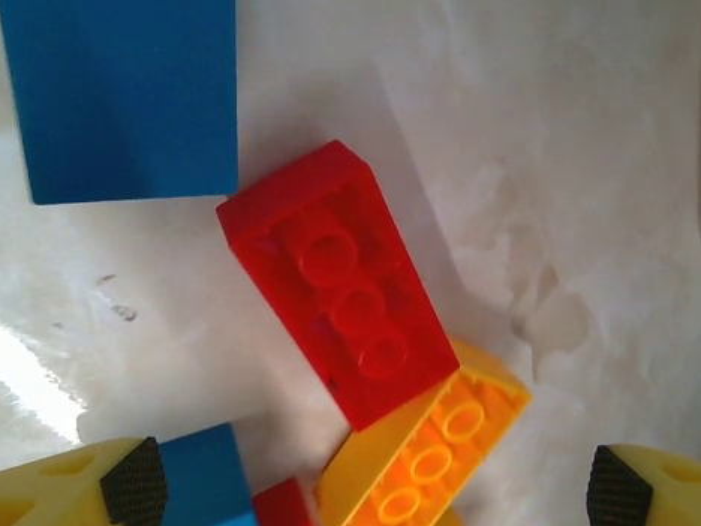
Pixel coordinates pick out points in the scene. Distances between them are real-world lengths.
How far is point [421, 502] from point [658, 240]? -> 113 mm.
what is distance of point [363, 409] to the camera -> 147 mm.
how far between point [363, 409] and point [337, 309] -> 31 mm.
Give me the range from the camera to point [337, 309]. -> 132 mm.
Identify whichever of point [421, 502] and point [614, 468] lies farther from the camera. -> Point [421, 502].
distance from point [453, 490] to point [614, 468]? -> 99 mm.
